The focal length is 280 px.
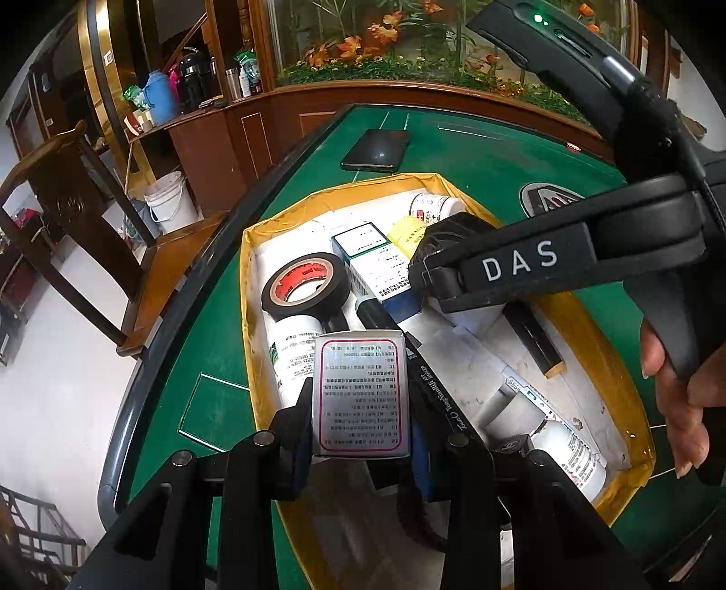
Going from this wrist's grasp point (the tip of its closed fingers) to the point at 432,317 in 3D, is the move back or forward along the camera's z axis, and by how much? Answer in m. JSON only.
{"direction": "forward", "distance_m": 0.040}

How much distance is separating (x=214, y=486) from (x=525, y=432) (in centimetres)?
13.4

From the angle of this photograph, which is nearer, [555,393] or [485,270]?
[485,270]

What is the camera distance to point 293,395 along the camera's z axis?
0.130 meters

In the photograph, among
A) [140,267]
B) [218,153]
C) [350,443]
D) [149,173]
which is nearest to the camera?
[350,443]

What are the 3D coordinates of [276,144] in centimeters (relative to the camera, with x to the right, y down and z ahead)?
(-43.7, -88.8, 123.1)

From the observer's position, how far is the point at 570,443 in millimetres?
101

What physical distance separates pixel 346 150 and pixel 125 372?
136.2 centimetres

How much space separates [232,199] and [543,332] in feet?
5.391

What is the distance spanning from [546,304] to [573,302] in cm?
2.4

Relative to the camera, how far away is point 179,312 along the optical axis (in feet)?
0.634

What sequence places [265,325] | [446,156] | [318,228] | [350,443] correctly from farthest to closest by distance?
[446,156] > [318,228] > [265,325] > [350,443]

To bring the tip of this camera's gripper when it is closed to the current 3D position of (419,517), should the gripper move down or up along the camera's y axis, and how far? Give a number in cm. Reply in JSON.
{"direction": "down", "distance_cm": 6.4}

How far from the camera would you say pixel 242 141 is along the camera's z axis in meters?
1.124

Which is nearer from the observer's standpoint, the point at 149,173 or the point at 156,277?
the point at 156,277

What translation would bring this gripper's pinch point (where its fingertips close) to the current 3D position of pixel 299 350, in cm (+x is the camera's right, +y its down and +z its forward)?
(-3.0, -1.5, 1.0)

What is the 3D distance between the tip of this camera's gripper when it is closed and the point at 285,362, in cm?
4.0

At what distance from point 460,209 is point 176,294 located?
0.252 metres

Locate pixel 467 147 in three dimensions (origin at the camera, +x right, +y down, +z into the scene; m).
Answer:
(0.178, -0.273, 0.377)

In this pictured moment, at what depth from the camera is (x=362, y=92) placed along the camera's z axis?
963 millimetres

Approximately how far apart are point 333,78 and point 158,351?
1.352 metres

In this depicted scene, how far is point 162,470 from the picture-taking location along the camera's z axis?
57 mm

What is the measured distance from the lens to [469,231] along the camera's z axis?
0.526ft

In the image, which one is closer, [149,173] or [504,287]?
[504,287]

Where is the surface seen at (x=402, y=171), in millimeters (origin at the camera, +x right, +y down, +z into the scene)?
(55, -179, 317)

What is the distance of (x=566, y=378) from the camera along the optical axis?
146 millimetres

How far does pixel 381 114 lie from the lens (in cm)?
49.3
